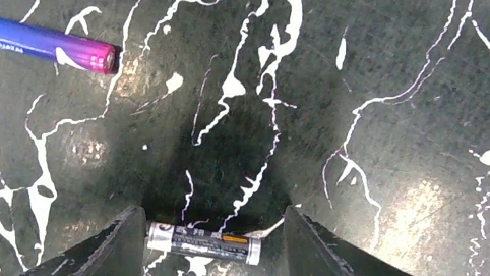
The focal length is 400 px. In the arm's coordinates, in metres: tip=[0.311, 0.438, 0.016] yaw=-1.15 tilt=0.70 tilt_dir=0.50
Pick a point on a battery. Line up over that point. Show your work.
Battery: pixel (203, 242)
Where the gripper would land: (216, 215)
Gap right in the image: about -0.004 m
Gap up in the image: about -0.009 m
Image right, in the arm's axes = (cos(yaw), sin(yaw)) = (cos(-1.15), sin(-1.15)) = (0.408, -0.913)
Image up, in the arm's axes = (-sin(yaw), cos(yaw)) = (0.913, 0.408)
Move = gap right * image right + gap up * image up = -0.004 * (0.408, -0.913) + (-0.009) * (0.913, 0.408) = (-0.010, 0.000) m
Goal = tip + move = (0.311, 0.438) + (-0.010, 0.000) = (0.301, 0.438) m
Distance to move = sqrt((-0.010)^2 + 0.000^2) = 0.010 m
Lined up before moving (within 0.02 m)? 0.010 < 0.02, so yes
